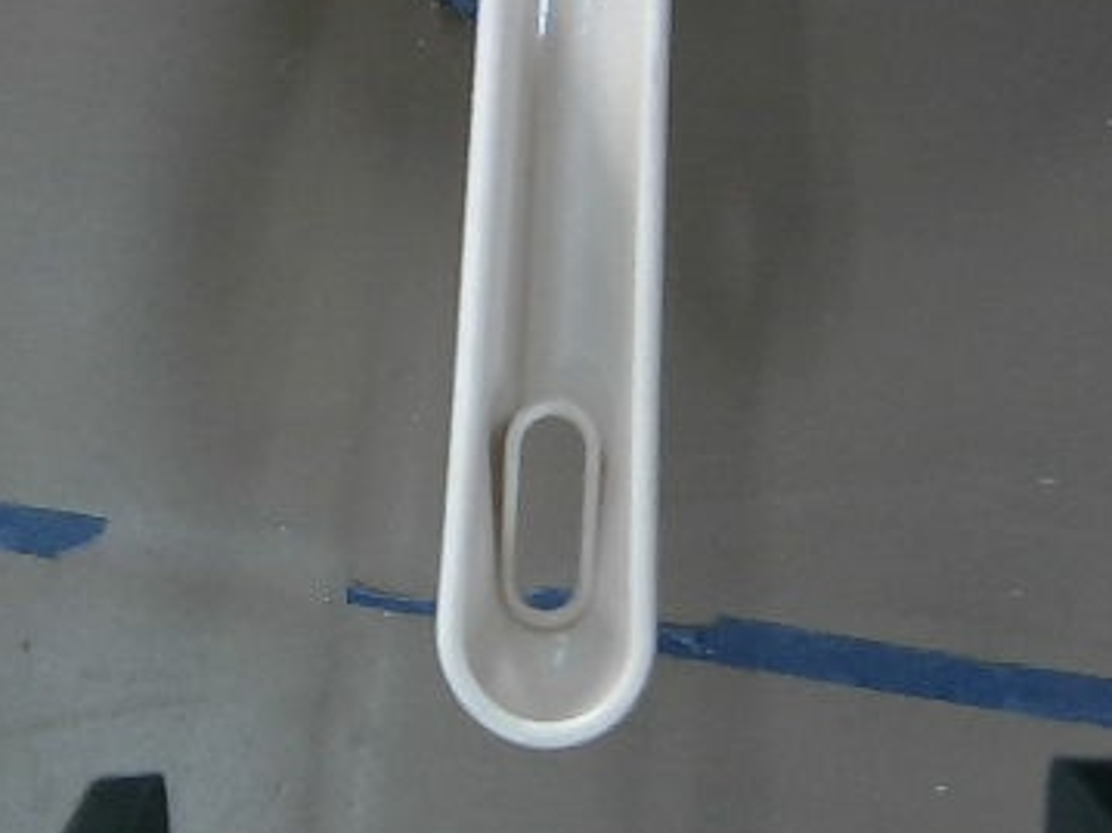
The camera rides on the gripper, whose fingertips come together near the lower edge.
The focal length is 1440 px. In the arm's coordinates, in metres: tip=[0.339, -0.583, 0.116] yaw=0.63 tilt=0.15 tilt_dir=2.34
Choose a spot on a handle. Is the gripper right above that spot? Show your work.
Handle: pixel (568, 109)
Where the gripper would land: (577, 674)
Gap right in the picture ≈ 0.001 m
Gap up in the picture ≈ 0.087 m
Picture right, in the arm's axes = (cos(yaw), sin(yaw)) = (cos(0.63), sin(0.63)) = (0.808, 0.589)
Picture up, in the arm's axes = (-sin(yaw), cos(yaw)) = (-0.589, 0.808)
Move = gap right × picture right + gap up × picture up = 0.001 × (0.808, 0.589) + 0.087 × (-0.589, 0.808) = (-0.050, 0.071) m
Target = tip + move = (0.339, -0.583) + (-0.050, 0.071) = (0.289, -0.512) m
Length of the move = √((-0.050)² + 0.071²) = 0.087 m
Lined up (within 0.02 m)? 0.087 ≥ 0.02, so no
